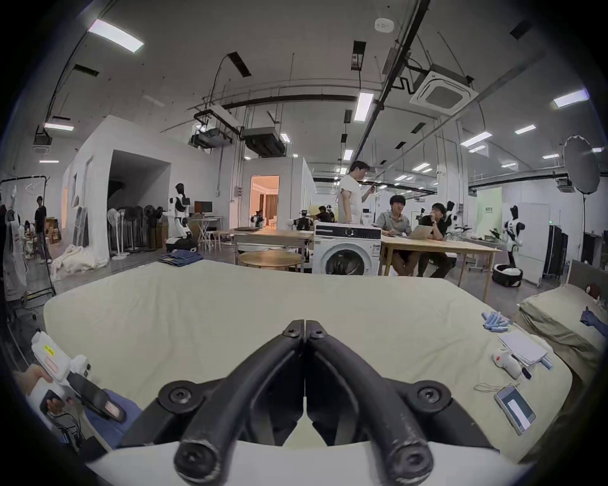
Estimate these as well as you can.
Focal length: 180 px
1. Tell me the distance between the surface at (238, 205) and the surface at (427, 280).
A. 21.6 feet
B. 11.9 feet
A.
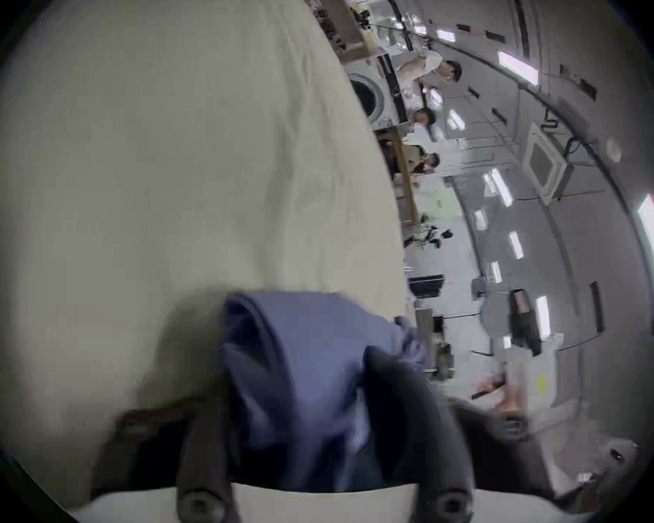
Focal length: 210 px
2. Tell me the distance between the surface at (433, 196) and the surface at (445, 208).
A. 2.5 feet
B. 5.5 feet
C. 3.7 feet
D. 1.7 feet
D.
